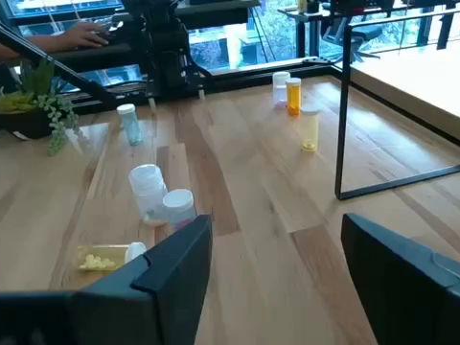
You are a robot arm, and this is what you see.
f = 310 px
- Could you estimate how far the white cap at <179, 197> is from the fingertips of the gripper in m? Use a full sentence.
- Distance from the claw tips to the white cap at <179, 197> is estimated at 0.180 metres.
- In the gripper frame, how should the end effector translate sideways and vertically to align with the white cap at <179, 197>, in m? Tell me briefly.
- Shift 0.075 metres to the left and 0.061 metres down.
